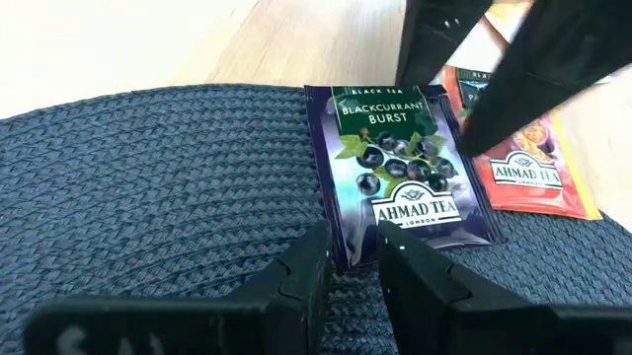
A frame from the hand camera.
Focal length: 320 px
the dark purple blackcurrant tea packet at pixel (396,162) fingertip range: 0.038 metres
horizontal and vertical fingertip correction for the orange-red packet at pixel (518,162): right: 0.079 metres; up: 0.015 metres
